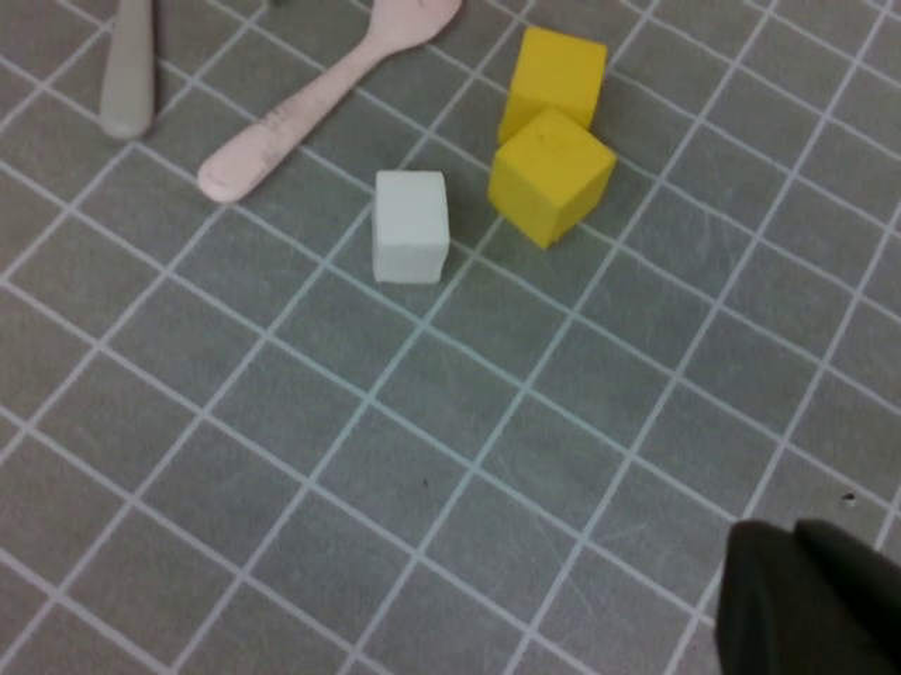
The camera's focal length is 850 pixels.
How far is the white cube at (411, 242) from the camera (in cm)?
34.5
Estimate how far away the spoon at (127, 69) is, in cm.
35.4
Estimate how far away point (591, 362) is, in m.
0.35
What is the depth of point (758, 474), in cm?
34.3
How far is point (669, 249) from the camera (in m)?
0.38
